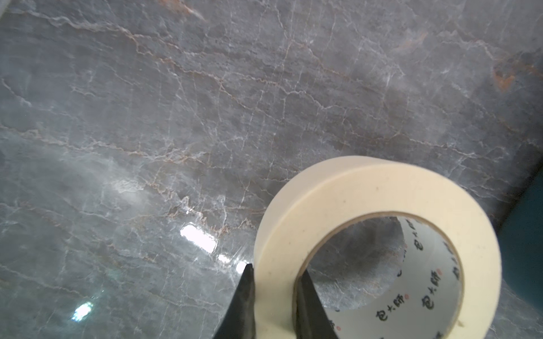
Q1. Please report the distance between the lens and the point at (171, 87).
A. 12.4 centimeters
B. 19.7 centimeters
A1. A

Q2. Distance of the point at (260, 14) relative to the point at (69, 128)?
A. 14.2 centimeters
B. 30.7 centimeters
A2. A

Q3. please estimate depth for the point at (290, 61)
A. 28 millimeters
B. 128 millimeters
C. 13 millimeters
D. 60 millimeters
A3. B

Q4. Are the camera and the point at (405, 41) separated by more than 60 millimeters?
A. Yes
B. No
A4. A

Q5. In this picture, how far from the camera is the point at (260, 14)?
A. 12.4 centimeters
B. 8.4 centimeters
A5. A

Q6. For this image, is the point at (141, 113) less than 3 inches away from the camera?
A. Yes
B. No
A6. B

